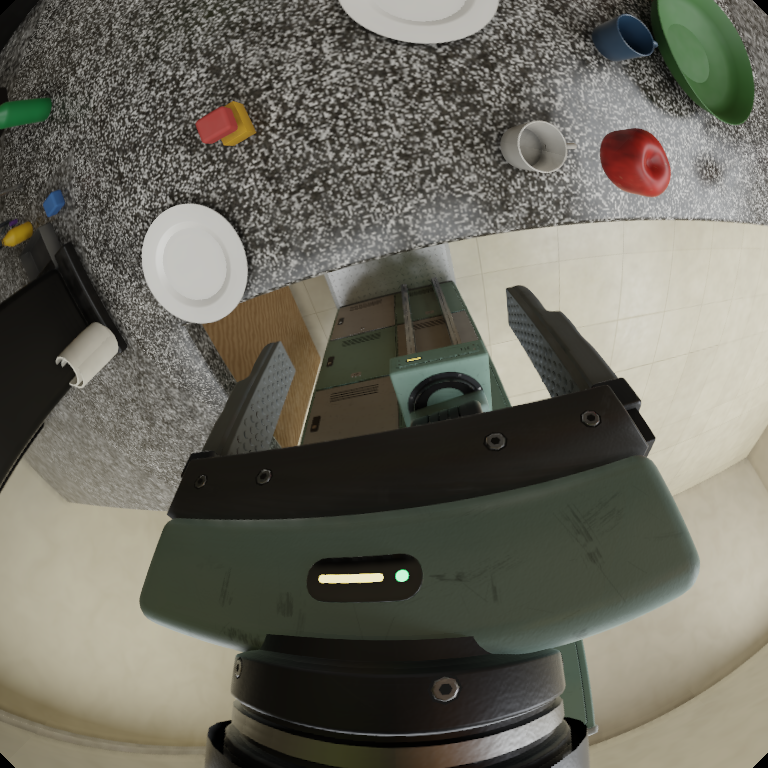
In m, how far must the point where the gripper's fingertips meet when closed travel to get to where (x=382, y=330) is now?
1.034

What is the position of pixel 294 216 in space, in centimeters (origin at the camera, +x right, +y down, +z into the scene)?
(-16.9, -31.7, 53.4)

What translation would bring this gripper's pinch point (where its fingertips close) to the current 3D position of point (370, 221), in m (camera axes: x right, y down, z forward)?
(-0.029, -0.276, 0.393)

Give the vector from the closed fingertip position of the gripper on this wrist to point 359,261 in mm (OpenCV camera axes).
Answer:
(-52, -214, 446)

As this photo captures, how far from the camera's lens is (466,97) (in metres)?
0.386

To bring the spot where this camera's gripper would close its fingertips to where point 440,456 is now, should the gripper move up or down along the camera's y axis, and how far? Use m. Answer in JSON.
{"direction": "down", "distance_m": 0.040}

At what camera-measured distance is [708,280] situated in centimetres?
136.5

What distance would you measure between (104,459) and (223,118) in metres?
1.529

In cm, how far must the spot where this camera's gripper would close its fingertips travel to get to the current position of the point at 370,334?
103.4

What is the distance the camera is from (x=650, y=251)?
133.4cm

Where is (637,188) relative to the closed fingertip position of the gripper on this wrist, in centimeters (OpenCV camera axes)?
(36.3, -25.8, 14.9)

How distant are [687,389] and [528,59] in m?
3.077

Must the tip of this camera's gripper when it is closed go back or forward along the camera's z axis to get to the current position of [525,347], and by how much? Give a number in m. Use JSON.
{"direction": "back", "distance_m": 0.025}

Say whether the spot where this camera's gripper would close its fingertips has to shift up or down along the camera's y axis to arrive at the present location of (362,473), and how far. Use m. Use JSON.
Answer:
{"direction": "down", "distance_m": 0.043}

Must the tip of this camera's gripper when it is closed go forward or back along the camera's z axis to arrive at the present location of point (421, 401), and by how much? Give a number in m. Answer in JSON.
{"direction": "forward", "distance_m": 0.423}

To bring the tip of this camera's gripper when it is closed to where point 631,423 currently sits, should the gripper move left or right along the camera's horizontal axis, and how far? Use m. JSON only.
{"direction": "right", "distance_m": 0.045}

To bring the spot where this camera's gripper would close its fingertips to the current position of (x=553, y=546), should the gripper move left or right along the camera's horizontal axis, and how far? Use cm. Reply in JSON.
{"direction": "right", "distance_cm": 2.1}

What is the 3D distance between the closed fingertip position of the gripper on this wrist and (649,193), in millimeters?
477

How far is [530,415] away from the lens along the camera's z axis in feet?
0.199

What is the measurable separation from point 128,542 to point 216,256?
123.75 inches
